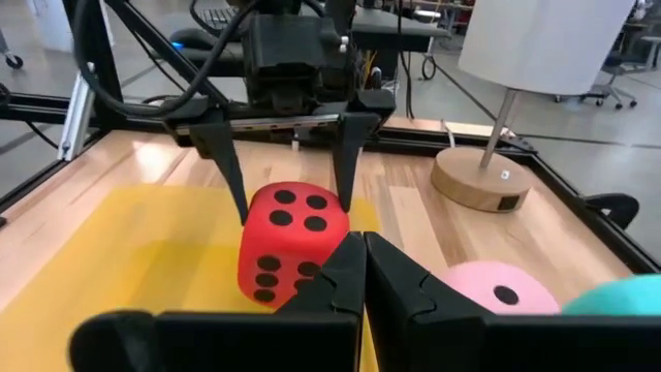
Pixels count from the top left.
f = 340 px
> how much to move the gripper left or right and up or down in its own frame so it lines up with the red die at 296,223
3.6 cm left, 5.4 cm down
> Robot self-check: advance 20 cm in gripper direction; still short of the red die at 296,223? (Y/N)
N
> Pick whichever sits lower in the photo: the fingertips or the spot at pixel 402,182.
the fingertips
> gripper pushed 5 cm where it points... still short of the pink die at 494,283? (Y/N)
Y
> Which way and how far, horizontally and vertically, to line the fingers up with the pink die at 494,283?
10.8 cm right, 9.7 cm down
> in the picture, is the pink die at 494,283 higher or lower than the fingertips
lower
